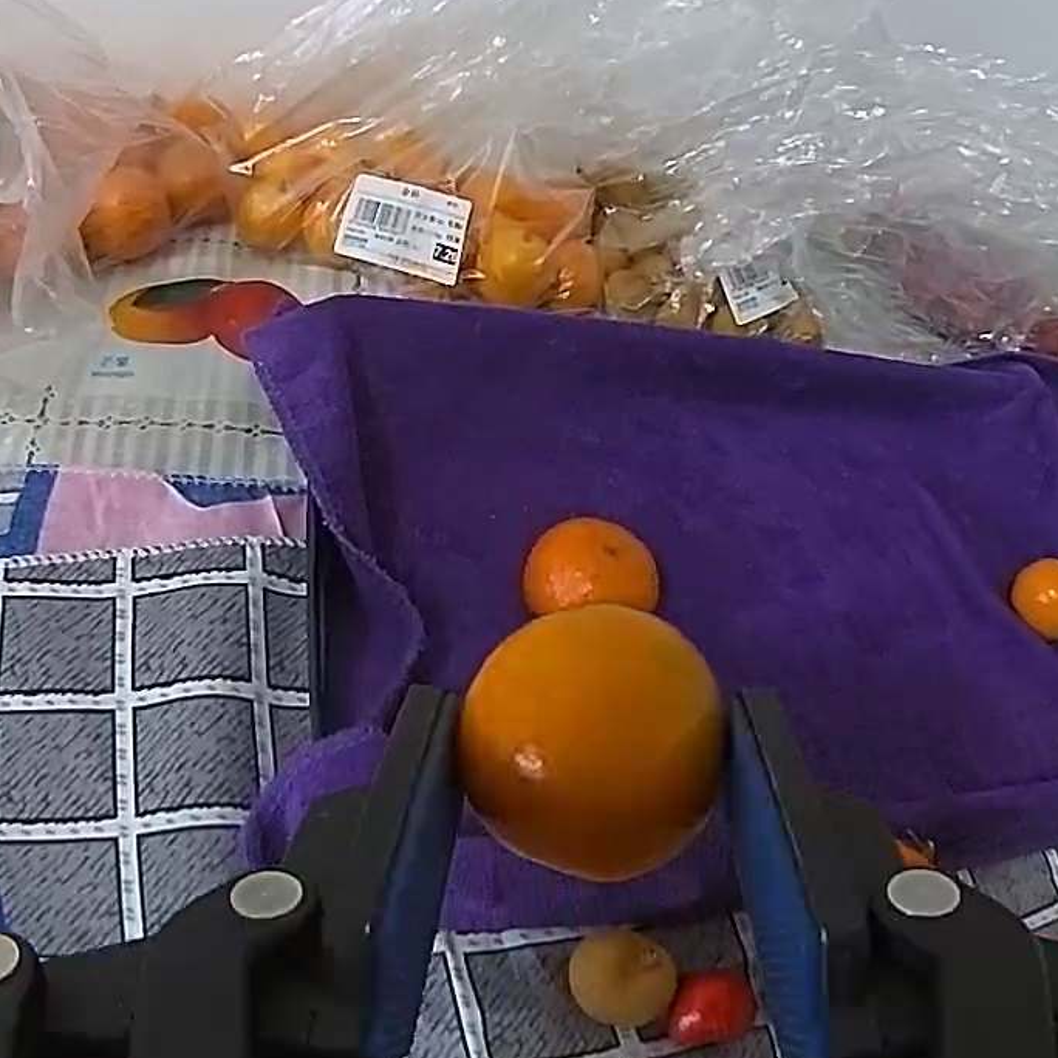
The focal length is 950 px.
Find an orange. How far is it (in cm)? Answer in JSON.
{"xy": [590, 738], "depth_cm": 10.5}
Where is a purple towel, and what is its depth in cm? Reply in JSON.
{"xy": [761, 483], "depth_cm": 37.3}
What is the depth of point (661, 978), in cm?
21.3
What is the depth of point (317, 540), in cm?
26.0
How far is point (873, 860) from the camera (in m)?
0.08
